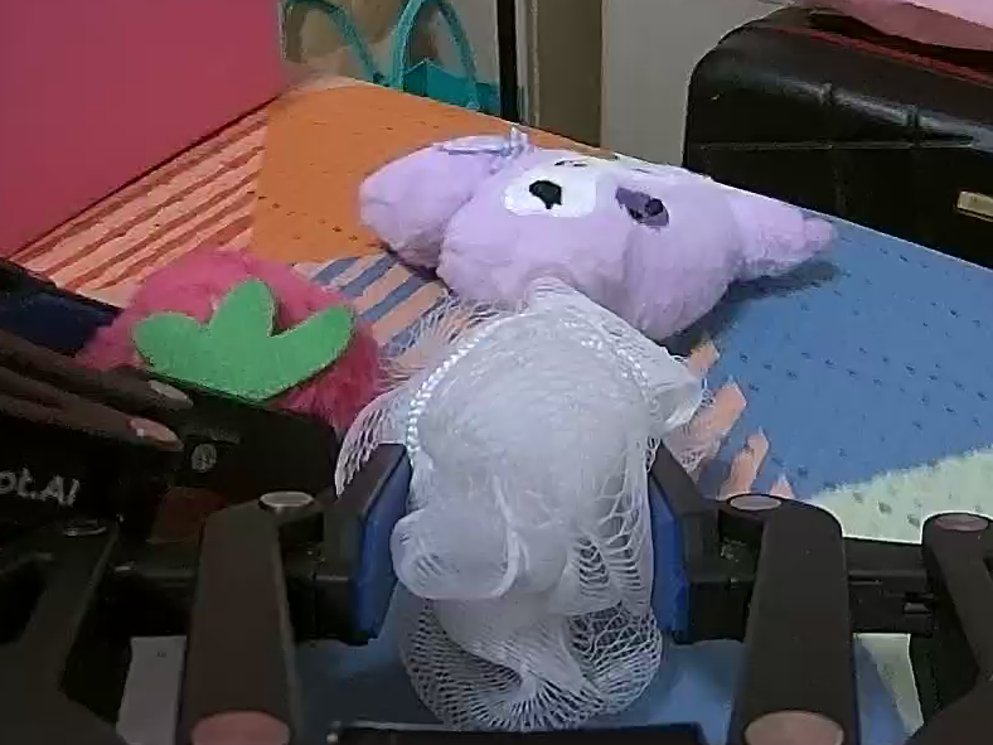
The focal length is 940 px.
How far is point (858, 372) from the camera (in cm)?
22.4
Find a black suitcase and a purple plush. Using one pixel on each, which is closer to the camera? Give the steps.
Black suitcase: at (981, 156), depth ≈ 65.9 cm
Purple plush: at (498, 213), depth ≈ 22.2 cm
Compare the depths: 22.2 < 65.9
Closer: purple plush
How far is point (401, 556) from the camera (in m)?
0.122
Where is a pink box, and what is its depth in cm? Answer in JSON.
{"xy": [8, 25], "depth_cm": 24.8}
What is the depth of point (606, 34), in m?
1.068
